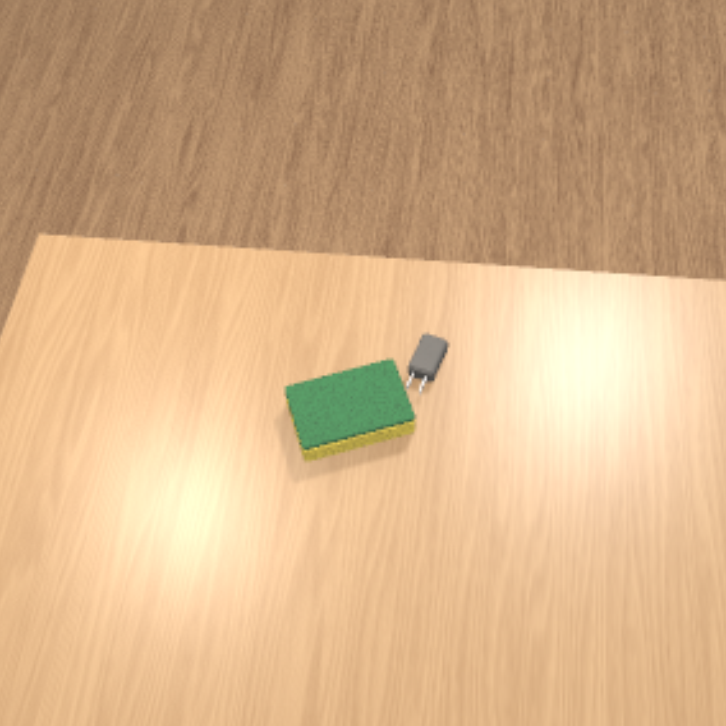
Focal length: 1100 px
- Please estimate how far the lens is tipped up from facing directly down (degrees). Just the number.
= 34
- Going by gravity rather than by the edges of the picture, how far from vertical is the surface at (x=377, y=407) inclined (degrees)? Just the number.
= 90
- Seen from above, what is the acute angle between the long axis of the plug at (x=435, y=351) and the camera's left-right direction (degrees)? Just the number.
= 67
